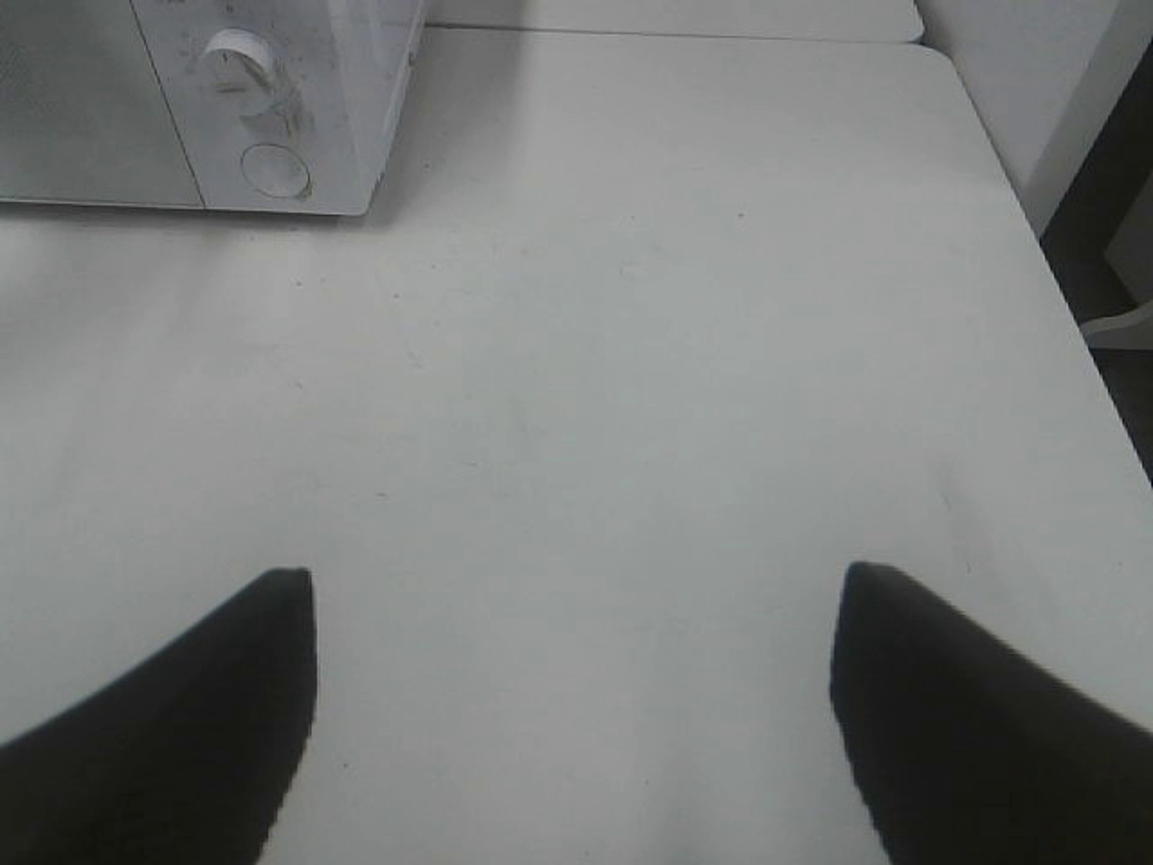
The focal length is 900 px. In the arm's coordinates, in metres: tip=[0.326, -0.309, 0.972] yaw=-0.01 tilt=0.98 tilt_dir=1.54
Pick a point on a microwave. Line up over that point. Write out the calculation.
Microwave: pixel (352, 89)
Spot straight below the gripper: below the image
Error right in the image ≈ -0.103 m
Error up in the image ≈ 0.359 m
Image right, in the arm's axes = (cos(yaw), sin(yaw)) = (cos(-0.01), sin(-0.01)) = (1.000, -0.010)
Image up, in the arm's axes = (-sin(yaw), cos(yaw)) = (0.010, 1.000)
Move = error right × image right + error up × image up = -0.103 × (1.000, -0.010) + 0.359 × (0.010, 1.000) = (-0.099, 0.360) m
Goal = tip + move = (0.326, -0.309) + (-0.099, 0.360) = (0.227, 0.051) m
Distance to move = √((-0.099)² + 0.360²) = 0.373 m
Lined up to begin with (within 0.02 m)? 0.373 ≥ 0.02, so no
